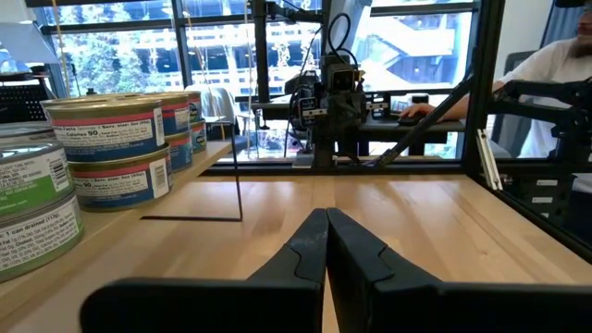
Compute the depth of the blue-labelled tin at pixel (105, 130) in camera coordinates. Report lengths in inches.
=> 8.9
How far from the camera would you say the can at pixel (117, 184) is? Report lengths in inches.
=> 9.4
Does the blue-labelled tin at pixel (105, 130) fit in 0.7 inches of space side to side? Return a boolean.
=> false
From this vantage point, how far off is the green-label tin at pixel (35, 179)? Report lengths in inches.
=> 6.7
